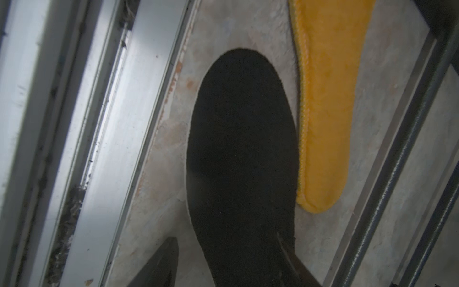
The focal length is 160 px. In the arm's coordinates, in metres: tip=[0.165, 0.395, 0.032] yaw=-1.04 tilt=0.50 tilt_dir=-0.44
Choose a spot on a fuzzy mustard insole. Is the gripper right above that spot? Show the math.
Fuzzy mustard insole: at (329, 23)
Spot straight below the gripper: (215, 230)
Gap right in the image ~ 0.082 m
Gap up in the image ~ 0.129 m
Image right, in the arm's axes = (cos(yaw), sin(yaw)) = (cos(-1.04), sin(-1.04)) = (0.506, -0.862)
Image up, in the arm's axes = (-sin(yaw), cos(yaw)) = (0.862, 0.506)
Move = gap right * image right + gap up * image up = 0.082 * (0.506, -0.862) + 0.129 * (0.862, 0.506) = (0.153, -0.005) m
New position = tip + move = (0.165, 0.395) + (0.153, -0.005) = (0.318, 0.390) m
Length of the move = sqrt(0.153**2 + (-0.005)**2) = 0.153 m
Lined up (within 0.02 m)? 0.153 >= 0.02, so no
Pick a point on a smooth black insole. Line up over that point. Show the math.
Smooth black insole: at (243, 151)
Spot straight below the gripper: (215, 230)
Gap right in the image ~ 0.018 m
Gap up in the image ~ 0.049 m
Image right, in the arm's axes = (cos(yaw), sin(yaw)) = (cos(-1.04), sin(-1.04)) = (0.506, -0.862)
Image up, in the arm's axes = (-sin(yaw), cos(yaw)) = (0.862, 0.506)
Move = gap right * image right + gap up * image up = 0.018 * (0.506, -0.862) + 0.049 * (0.862, 0.506) = (0.051, 0.009) m
New position = tip + move = (0.165, 0.395) + (0.051, 0.009) = (0.216, 0.404) m
Length of the move = sqrt(0.051**2 + 0.009**2) = 0.052 m
Already lined up (within 0.02 m)? 0.052 >= 0.02, so no
